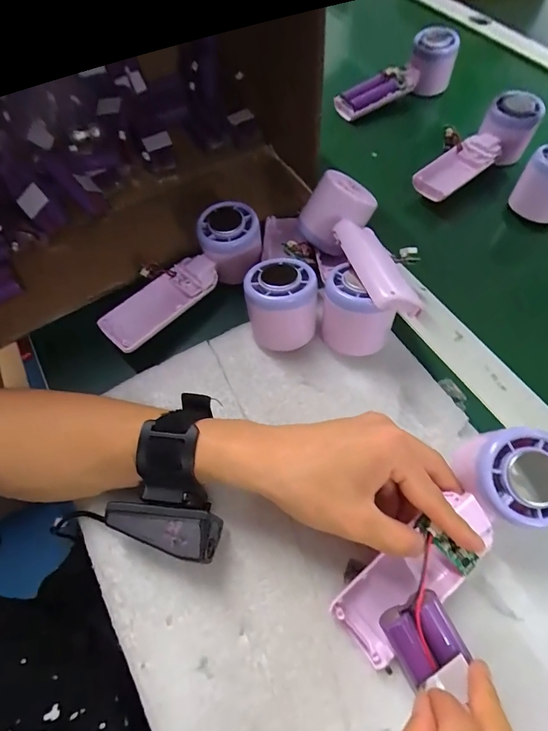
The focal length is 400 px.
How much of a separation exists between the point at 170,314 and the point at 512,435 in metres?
0.266

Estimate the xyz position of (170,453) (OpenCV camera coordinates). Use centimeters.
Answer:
(-6.3, 5.3, 24.0)

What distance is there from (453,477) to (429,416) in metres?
0.061

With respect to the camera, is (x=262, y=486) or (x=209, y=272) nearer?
(x=262, y=486)

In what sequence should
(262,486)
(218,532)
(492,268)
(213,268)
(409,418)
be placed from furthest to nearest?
(492,268)
(213,268)
(409,418)
(218,532)
(262,486)

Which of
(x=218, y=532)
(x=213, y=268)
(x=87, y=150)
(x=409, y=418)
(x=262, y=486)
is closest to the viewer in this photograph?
(x=262, y=486)

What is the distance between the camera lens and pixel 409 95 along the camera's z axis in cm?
54.1

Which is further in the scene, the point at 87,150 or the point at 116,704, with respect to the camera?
the point at 87,150

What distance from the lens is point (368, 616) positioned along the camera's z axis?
0.812ft

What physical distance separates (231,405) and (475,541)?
0.185 metres

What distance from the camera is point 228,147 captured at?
0.480 m

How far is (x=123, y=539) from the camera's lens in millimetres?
273

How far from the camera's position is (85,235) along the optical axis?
16.39 inches

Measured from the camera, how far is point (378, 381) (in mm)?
322

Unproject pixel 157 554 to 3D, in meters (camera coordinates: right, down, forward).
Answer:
(-0.078, 0.127, 0.267)

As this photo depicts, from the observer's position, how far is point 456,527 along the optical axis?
224 mm

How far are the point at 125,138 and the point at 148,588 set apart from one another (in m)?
0.417

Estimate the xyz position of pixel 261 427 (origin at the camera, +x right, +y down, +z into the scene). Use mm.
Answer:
(-8, 40, 256)

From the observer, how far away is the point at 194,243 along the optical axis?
1.473ft

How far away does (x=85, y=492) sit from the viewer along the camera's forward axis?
0.265m

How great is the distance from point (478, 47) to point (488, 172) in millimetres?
439

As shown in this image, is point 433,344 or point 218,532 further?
point 433,344

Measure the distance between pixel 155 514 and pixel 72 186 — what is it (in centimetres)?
33.3
